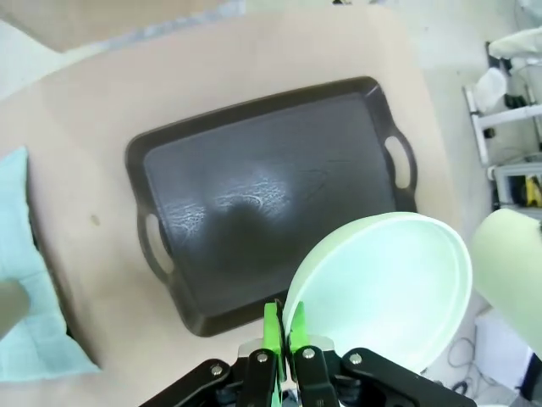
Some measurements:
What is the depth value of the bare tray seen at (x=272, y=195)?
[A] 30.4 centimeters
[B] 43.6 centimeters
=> [B]
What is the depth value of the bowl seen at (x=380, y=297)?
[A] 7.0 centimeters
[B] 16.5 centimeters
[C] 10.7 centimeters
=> [B]
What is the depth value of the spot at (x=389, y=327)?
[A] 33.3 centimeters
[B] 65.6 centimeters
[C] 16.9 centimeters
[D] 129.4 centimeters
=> [C]
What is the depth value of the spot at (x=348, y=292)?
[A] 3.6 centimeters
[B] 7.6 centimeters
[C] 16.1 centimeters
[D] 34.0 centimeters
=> [C]
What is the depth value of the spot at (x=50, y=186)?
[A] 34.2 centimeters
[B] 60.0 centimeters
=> [A]
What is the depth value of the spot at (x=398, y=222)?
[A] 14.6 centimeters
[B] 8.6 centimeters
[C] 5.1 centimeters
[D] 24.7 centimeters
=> [A]
